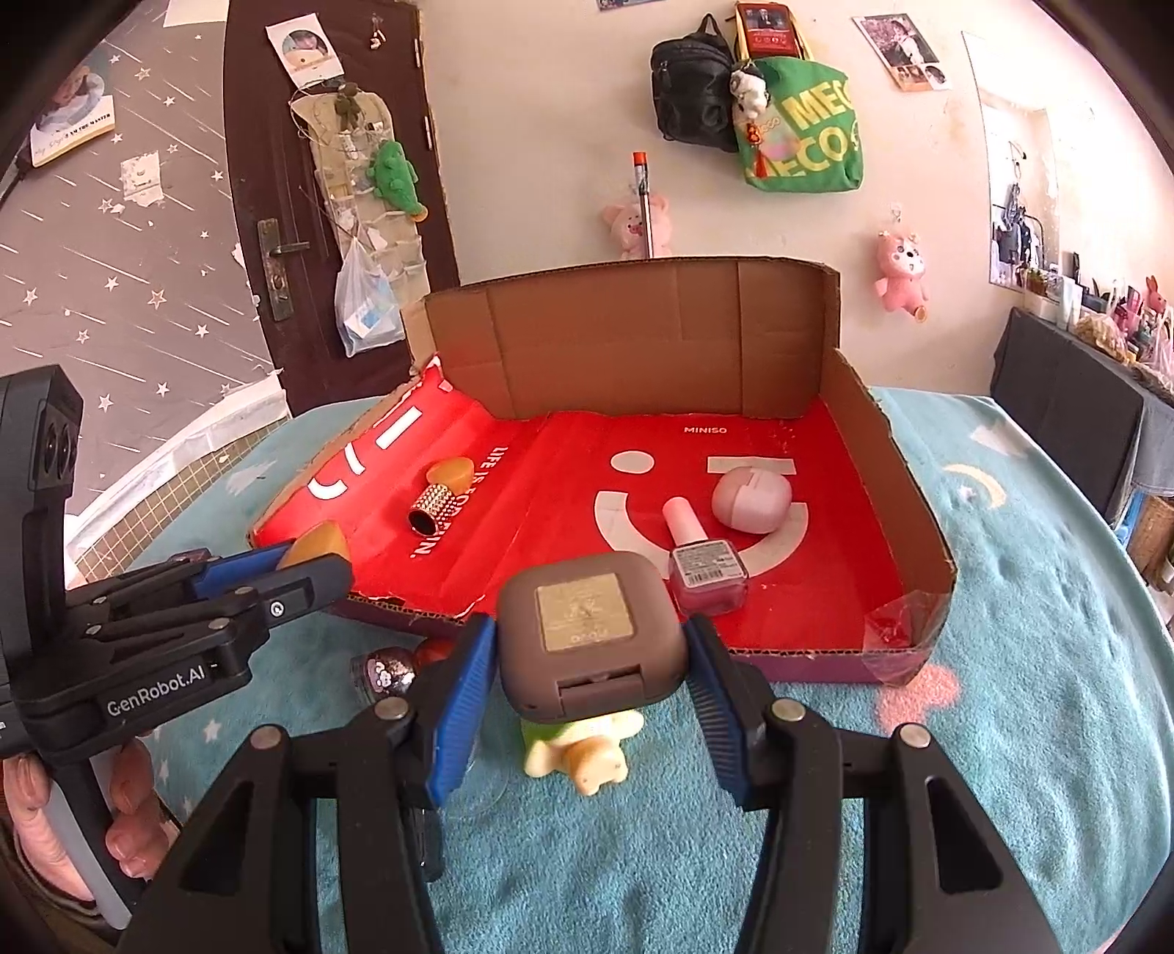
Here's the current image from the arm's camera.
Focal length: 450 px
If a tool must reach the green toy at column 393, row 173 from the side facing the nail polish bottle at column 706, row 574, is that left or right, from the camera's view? right
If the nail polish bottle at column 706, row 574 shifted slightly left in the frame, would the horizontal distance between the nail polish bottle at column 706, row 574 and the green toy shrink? yes
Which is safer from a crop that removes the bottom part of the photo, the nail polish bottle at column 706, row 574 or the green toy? the green toy
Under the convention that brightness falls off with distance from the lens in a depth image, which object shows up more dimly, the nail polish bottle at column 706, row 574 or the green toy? the green toy
